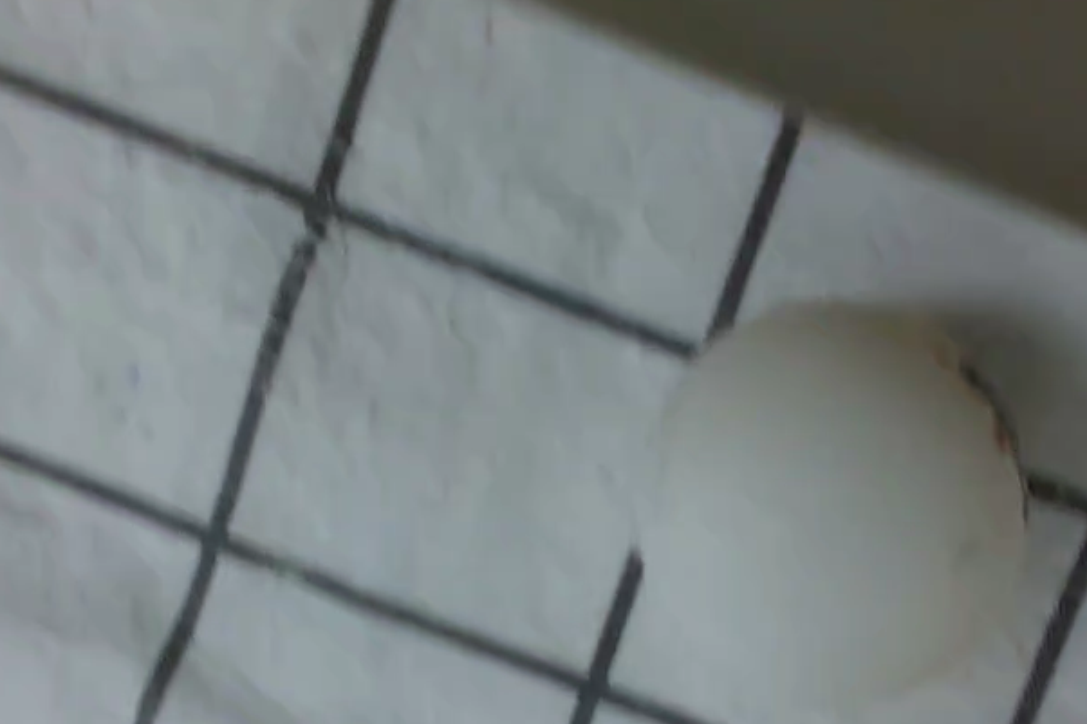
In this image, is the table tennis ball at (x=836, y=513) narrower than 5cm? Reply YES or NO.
YES.

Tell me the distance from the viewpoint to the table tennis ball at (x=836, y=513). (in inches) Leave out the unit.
6.0

